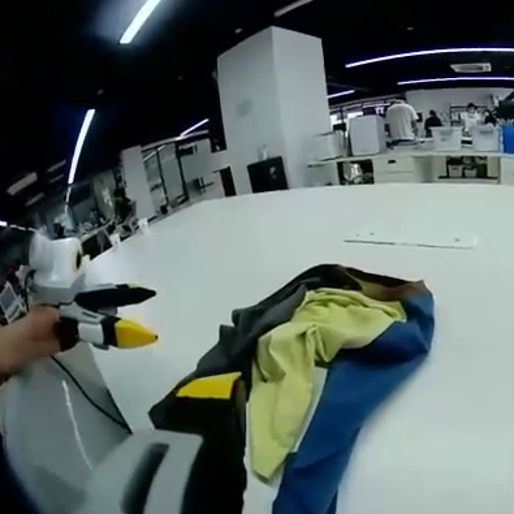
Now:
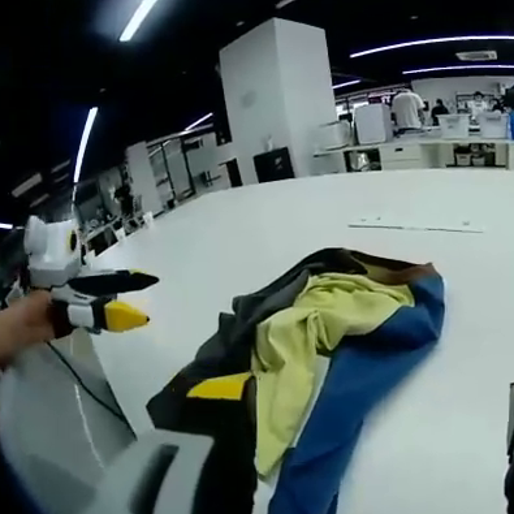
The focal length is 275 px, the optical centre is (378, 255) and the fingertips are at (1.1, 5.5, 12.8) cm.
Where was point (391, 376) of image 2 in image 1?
[385, 387]
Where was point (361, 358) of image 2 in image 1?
[357, 370]
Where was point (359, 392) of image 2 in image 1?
[355, 402]
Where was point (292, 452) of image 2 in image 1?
[293, 456]
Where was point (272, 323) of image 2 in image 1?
[273, 337]
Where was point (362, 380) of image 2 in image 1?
[358, 391]
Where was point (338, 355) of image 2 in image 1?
[336, 367]
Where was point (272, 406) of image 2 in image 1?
[274, 414]
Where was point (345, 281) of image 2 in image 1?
[340, 296]
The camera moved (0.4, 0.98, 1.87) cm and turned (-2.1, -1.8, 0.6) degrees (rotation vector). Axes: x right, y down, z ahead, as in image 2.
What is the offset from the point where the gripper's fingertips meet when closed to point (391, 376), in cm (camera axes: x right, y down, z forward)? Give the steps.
Match in image 1: (385, 387)
Lens distortion: too large to triangulate
Depth ~ 23.6 cm
Right of the camera ~ 1.2 cm
Down from the camera ~ 11.1 cm
Offset = (right, down, depth) - fingertips = (1.2, 11.1, 23.6) - (1.1, 5.5, 12.8) = (0.1, 5.6, 10.8) cm
Would the fingertips close on that exact spot? no
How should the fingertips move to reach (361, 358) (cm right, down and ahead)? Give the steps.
Match in image 1: (357, 370)
Lens distortion: small
Without the rotation = (357, 370) rotated by (2.1, 1.8, -0.6) degrees = (367, 358)
Shift in x = 367 - 361 = 6 px, too small to triangulate
Depth ~ 25.7 cm
Right of the camera ~ -1.7 cm
Down from the camera ~ 10.1 cm
Offset = (right, down, depth) - fingertips = (-1.7, 10.1, 25.7) - (1.1, 5.5, 12.8) = (-2.8, 4.6, 12.9) cm
Would the fingertips close on that exact spot? no
